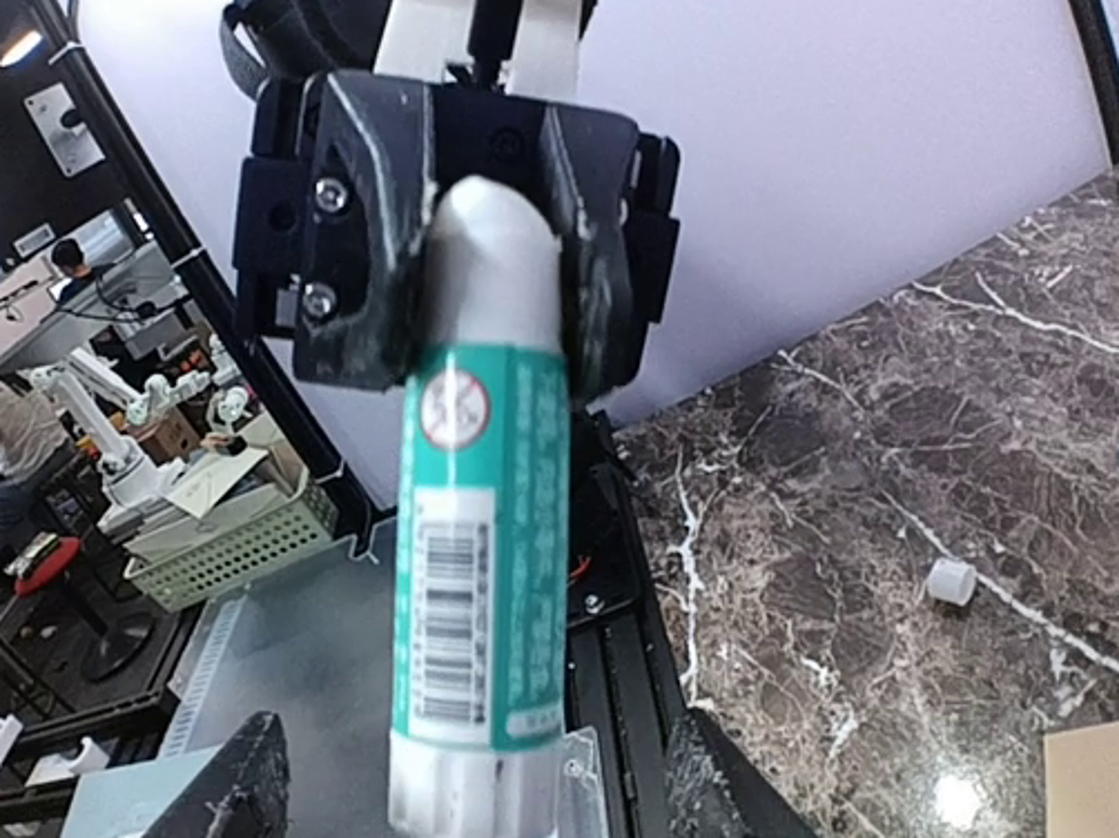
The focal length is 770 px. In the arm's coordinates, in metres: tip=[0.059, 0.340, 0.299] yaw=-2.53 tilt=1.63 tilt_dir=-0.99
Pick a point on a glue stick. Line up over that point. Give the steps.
Glue stick: pixel (482, 558)
Spot straight below the gripper: (477, 748)
Error right in the image: about 0.012 m
Error up in the image: about 0.010 m
Image right, in the arm's axes = (cos(yaw), sin(yaw)) = (cos(-2.53), sin(-2.53)) = (-0.819, -0.574)
Image up, in the arm's axes = (-sin(yaw), cos(yaw)) = (0.574, -0.819)
Move = error right * image right + error up * image up = 0.012 * (-0.819, -0.574) + 0.010 * (0.574, -0.819) = (-0.004, -0.015) m
Target = tip + move = (0.059, 0.340) + (-0.004, -0.015) = (0.055, 0.325) m
Length of the move = sqrt((-0.004)^2 + (-0.015)^2) = 0.016 m
Lined up already (within 0.02 m)? 0.016 < 0.02, so yes
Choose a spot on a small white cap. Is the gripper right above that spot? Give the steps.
Small white cap: pixel (952, 580)
Spot straight below the gripper: (477, 748)
Error right in the image: about 0.163 m
Error up in the image: about 0.225 m
Image right, in the arm's axes = (cos(yaw), sin(yaw)) = (cos(-2.53), sin(-2.53)) = (-0.819, -0.574)
Image up, in the arm's axes = (-sin(yaw), cos(yaw)) = (0.574, -0.819)
Move = error right * image right + error up * image up = 0.163 * (-0.819, -0.574) + 0.225 * (0.574, -0.819) = (-0.004, -0.278) m
Target = tip + move = (0.059, 0.340) + (-0.004, -0.278) = (0.055, 0.062) m
Length of the move = sqrt((-0.004)^2 + (-0.278)^2) = 0.278 m
Lined up (within 0.02 m)? 0.278 >= 0.02, so no
